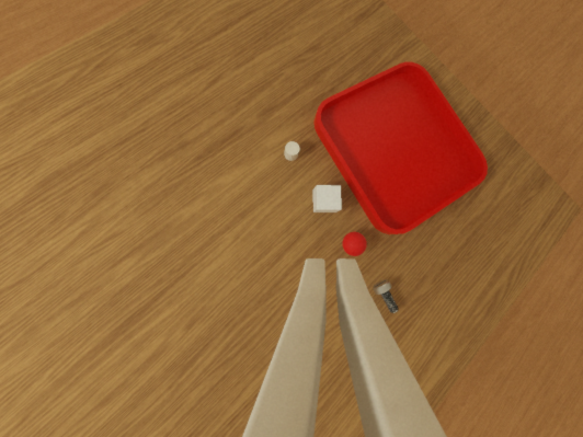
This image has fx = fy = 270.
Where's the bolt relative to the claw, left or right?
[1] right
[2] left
1
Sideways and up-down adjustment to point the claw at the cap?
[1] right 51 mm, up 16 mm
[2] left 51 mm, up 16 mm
2
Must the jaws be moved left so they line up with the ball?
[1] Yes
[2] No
2
